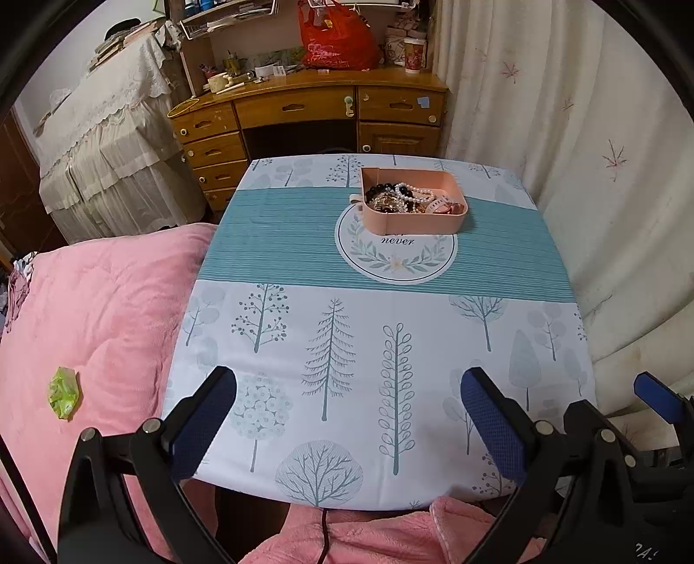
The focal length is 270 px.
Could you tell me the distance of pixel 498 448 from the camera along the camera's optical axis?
0.232 ft

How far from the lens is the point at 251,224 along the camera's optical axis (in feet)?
1.503

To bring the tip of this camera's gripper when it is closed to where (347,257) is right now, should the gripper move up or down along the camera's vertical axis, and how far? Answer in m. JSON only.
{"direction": "up", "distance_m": 0.090}

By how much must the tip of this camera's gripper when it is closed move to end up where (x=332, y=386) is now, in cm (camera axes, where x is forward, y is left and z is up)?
(18.1, 1.6, -7.8)

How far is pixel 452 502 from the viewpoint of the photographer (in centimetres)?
18.7

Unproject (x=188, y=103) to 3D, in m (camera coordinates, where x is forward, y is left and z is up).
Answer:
(0.824, 0.712, 0.865)

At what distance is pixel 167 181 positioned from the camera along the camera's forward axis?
103.3 centimetres

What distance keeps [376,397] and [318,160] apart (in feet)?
1.665

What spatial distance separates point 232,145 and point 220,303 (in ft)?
3.162

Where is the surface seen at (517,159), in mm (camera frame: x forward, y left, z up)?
(530, -456, 356)

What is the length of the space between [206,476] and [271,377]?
16.9 centimetres

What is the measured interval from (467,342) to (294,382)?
0.759ft

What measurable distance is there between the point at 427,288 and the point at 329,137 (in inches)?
39.54

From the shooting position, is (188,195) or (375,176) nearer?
(375,176)

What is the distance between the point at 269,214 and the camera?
0.468 metres

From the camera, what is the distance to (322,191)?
0.492m

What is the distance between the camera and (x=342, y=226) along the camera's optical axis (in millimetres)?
441

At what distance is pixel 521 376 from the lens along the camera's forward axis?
296mm

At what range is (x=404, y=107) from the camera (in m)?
0.822

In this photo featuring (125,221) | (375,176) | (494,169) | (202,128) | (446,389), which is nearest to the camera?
(446,389)

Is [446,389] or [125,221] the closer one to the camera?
[446,389]

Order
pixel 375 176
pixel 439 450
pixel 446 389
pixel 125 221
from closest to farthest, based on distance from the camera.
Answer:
1. pixel 439 450
2. pixel 446 389
3. pixel 375 176
4. pixel 125 221

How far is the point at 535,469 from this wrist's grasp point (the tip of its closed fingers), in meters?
0.099

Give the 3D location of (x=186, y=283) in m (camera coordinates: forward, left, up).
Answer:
(0.588, 0.400, 0.026)

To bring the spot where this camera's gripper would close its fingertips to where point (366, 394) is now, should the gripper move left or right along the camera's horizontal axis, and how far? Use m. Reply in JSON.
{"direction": "right", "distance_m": 0.026}

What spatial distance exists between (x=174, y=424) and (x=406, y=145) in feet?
3.823

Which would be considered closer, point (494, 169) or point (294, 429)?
point (294, 429)
